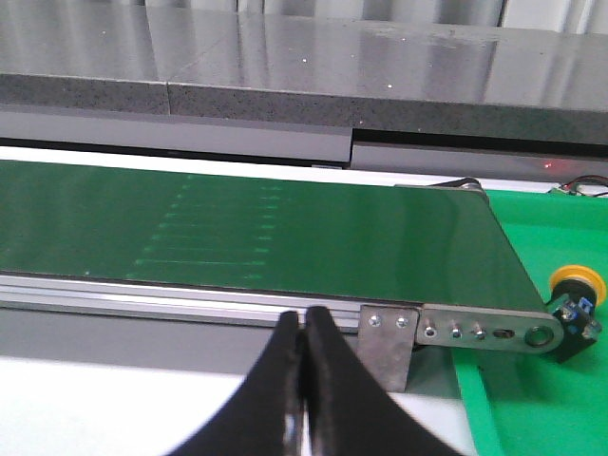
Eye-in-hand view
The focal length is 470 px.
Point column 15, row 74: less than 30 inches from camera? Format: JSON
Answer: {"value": true}
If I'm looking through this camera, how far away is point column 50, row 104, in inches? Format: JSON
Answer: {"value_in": 22.3}
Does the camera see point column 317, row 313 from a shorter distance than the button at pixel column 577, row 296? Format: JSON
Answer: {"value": true}
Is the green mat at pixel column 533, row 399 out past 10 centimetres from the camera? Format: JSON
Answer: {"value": true}
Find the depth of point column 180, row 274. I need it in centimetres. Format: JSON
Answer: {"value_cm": 28.5}
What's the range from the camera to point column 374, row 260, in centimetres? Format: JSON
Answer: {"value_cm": 30.4}
